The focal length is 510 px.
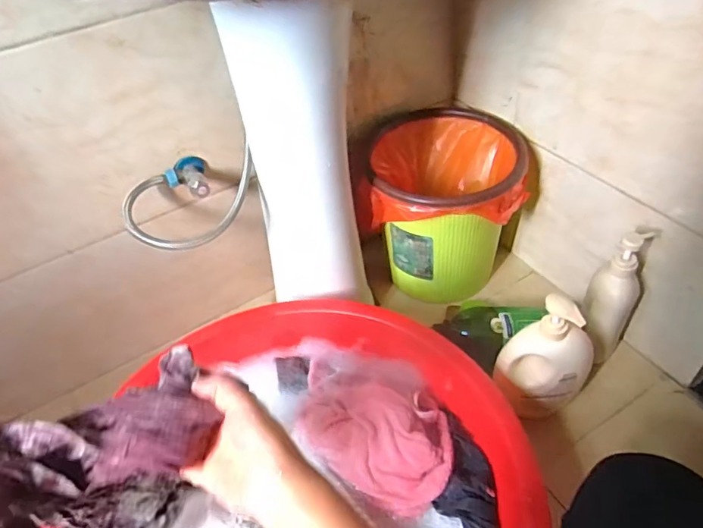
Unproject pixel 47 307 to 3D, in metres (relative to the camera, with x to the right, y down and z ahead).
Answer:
(-0.483, 0.069, 0.805)

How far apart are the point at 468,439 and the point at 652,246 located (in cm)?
40.7

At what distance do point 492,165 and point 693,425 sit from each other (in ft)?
1.74

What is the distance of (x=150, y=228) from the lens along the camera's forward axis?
799mm

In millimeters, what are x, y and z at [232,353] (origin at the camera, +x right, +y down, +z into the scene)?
(-188, 141, 805)

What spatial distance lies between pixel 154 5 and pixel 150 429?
54.2cm

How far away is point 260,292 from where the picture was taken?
1.03 meters

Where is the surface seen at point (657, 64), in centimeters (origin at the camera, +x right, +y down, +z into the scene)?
(37.8, -24.6, 62.7)

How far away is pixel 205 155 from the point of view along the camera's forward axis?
2.658 feet

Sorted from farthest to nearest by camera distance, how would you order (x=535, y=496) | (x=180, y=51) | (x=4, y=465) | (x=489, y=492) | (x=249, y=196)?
(x=249, y=196), (x=180, y=51), (x=489, y=492), (x=535, y=496), (x=4, y=465)

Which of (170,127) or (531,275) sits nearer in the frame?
(170,127)

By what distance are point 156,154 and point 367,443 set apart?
1.707 ft

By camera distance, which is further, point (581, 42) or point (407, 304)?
point (407, 304)

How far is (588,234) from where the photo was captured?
2.825 ft

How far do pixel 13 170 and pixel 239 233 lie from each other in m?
0.35

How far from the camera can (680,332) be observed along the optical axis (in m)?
0.78

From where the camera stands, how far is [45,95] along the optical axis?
64.4 cm

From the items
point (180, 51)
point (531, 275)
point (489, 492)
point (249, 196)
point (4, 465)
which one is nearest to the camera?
point (4, 465)

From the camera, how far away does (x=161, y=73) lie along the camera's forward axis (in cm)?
70.5

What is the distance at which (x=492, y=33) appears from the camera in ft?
2.83

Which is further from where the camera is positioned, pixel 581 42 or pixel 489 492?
pixel 581 42

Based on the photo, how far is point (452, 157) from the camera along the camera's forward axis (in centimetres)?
98.2

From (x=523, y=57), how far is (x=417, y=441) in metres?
0.62
